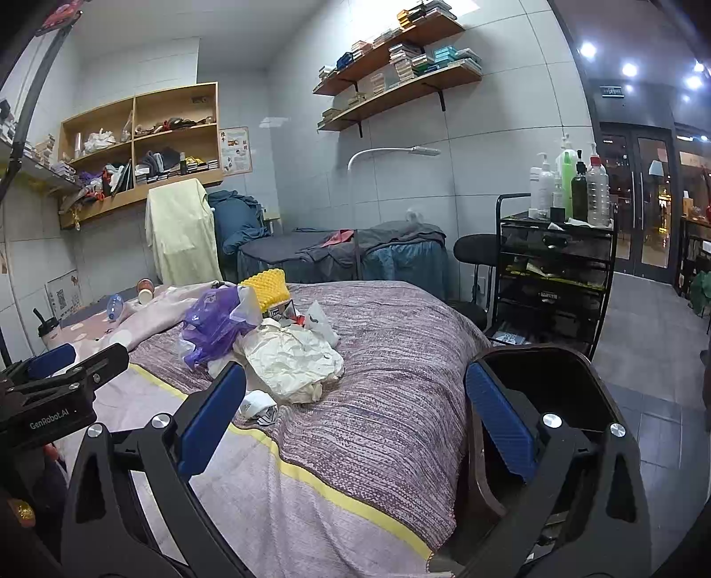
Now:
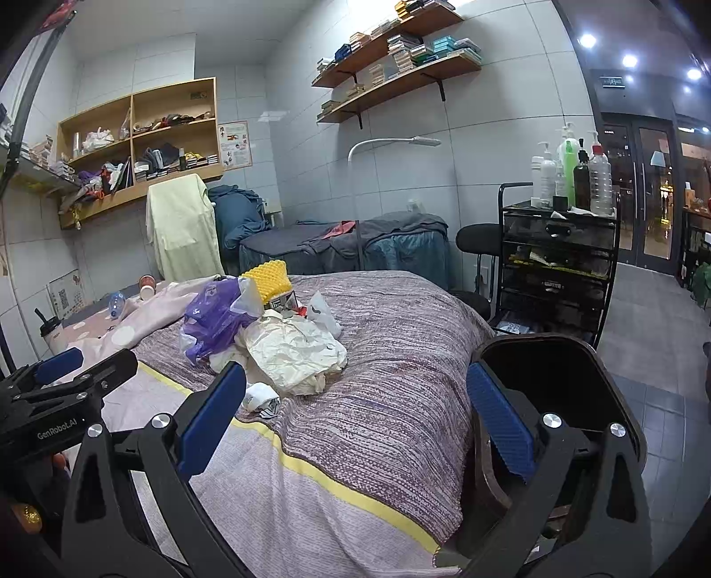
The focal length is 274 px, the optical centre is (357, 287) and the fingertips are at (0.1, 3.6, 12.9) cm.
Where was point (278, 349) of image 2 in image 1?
[276, 358]
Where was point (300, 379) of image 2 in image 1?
[297, 388]
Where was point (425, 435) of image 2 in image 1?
[419, 444]
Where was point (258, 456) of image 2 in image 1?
[256, 463]
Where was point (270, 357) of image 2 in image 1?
[268, 365]
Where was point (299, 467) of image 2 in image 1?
[296, 474]
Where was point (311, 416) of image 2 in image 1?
[308, 424]
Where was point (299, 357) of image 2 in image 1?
[297, 366]
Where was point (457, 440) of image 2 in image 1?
[451, 449]
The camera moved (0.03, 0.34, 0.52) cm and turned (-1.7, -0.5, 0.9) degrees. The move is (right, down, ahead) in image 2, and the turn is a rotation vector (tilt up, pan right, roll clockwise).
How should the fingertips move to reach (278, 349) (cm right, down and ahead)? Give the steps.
Match in image 1: (276, 358)
Lens distortion: small
Corrected for the turn = (276, 358) rotated by (1.7, 0.5, -0.9) degrees = (280, 350)
Disparity in x = 280 - 278 = 2 px, too small to triangulate
Depth by eye: about 29.2 cm
Right of the camera: about -8.8 cm
Down from the camera: about 6.9 cm
From the fingertips = (right, down, depth) - fingertips = (-8.8, 6.9, 29.2) - (0.1, 3.6, 12.9) = (-8.9, 3.3, 16.3) cm
If I closed now, would that point be between the fingertips? no
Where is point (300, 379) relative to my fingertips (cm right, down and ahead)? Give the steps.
Match in image 1: (297, 388)
Lens distortion: small
Corrected for the turn = (297, 388) rotated by (1.7, 0.5, -0.9) degrees = (302, 380)
Disparity in x = 302 - 300 = 2 px, too small to triangulate
Depth by eye: about 27.0 cm
Right of the camera: about -5.9 cm
Down from the camera: about 9.6 cm
From the fingertips = (right, down, depth) - fingertips = (-5.9, 9.6, 27.0) - (0.1, 3.6, 12.9) = (-6.0, 6.0, 14.1) cm
If I closed now, would that point be between the fingertips? no
